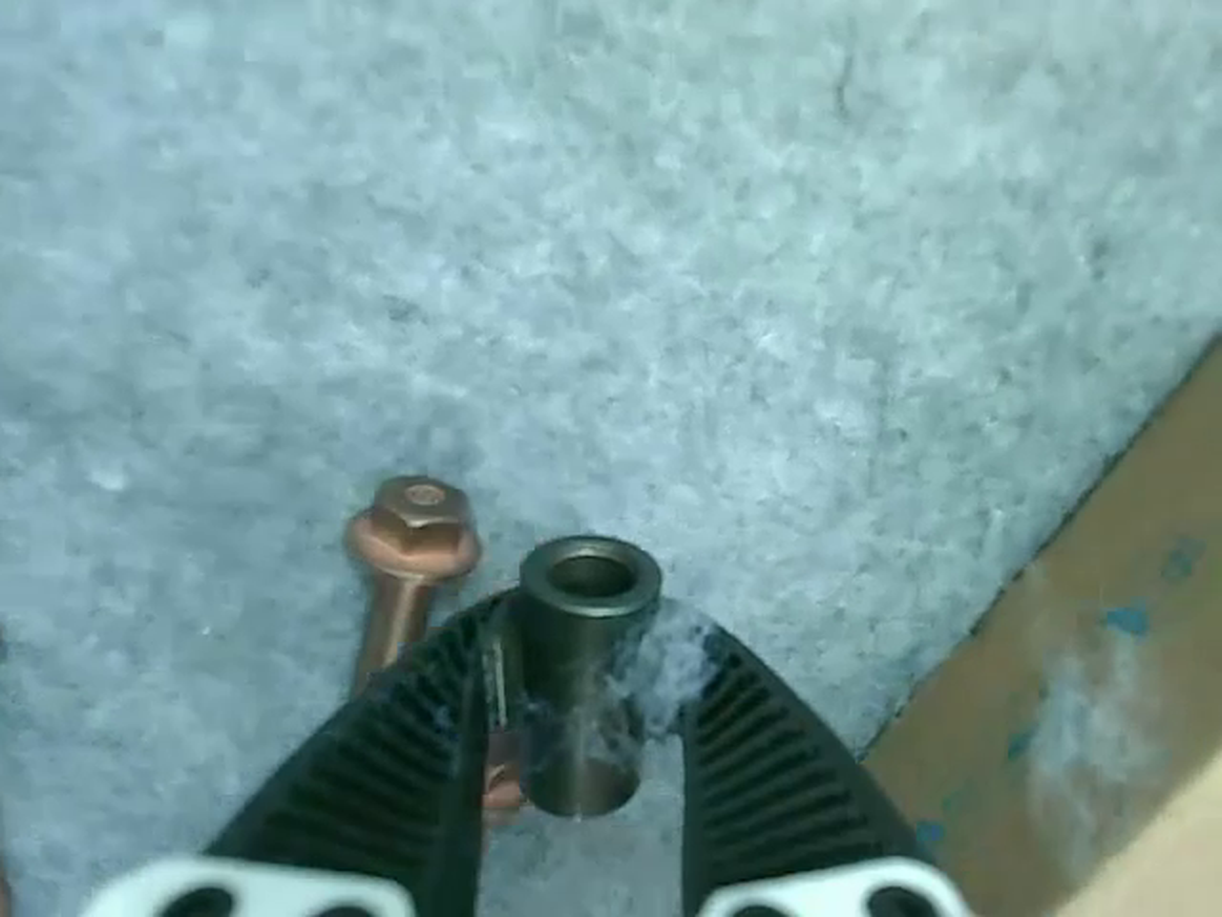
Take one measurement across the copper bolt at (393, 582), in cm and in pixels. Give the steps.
Physical size ≈ 1.7 cm
Opposite edges: (348, 548), (431, 610)
Size in pixels = √((431 - 348)² + (610 - 548)²) = 104 px
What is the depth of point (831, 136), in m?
0.12
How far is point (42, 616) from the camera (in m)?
0.15
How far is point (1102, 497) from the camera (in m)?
0.14
